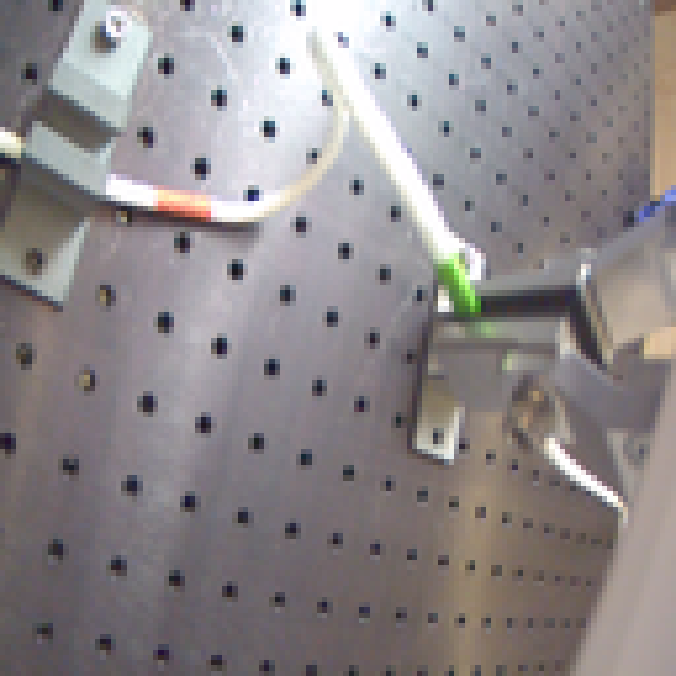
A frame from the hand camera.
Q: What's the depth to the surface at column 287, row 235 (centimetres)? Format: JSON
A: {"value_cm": 23.7}
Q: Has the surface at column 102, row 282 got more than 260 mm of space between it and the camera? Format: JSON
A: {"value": false}
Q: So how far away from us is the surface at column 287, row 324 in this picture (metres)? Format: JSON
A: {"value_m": 0.237}
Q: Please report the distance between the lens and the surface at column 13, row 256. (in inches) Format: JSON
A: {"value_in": 6.6}
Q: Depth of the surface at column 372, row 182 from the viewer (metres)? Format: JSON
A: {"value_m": 0.264}
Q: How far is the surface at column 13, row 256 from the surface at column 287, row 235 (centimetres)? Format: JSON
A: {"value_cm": 11.4}
